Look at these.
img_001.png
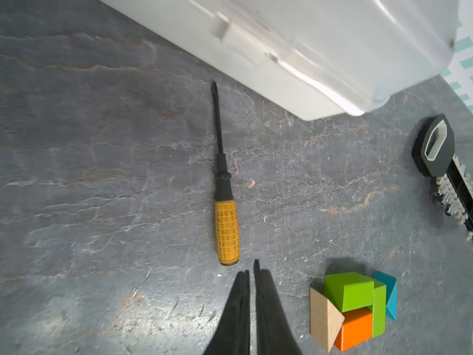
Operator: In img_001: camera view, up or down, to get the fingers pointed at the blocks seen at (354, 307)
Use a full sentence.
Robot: Pointing the TCP at the blocks seen at (354, 307) means moving it in the image down.
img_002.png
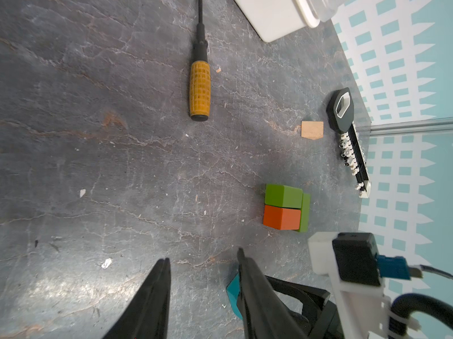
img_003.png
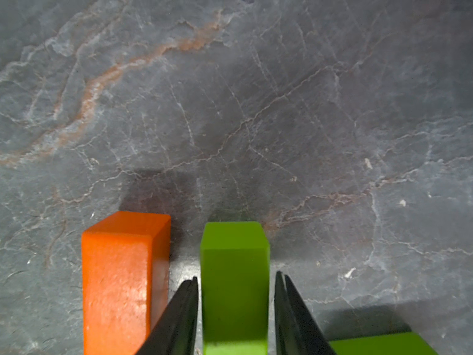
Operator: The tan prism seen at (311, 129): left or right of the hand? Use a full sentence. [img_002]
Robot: To reach the tan prism seen at (311, 129), the hand has to go right.
